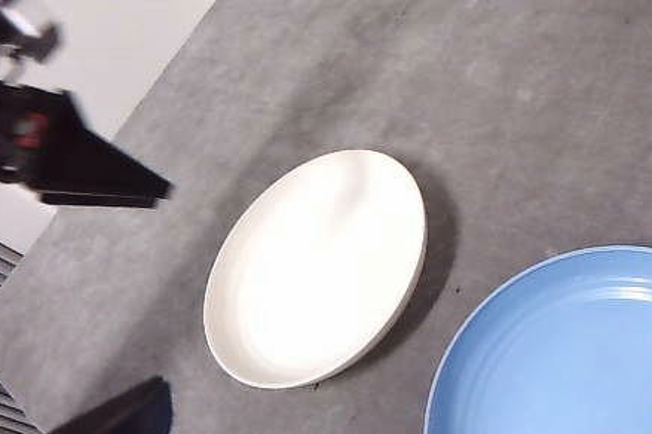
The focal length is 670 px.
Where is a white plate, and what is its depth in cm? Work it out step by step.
Pixel: (318, 268)
Endpoints: (229, 375), (403, 166)
Size in pixels = sqrt((403 - 229)^2 + (375 - 166)^2) = 272 px
True size ≈ 19.7 cm
Distance = focal length * true size / size in pixels = 670 * 19.7 / 272 = 48.5 cm
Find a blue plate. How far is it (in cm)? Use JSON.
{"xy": [621, 424], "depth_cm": 35.6}
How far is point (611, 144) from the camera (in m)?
0.455
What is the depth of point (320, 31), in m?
0.708
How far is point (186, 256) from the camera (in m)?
0.625
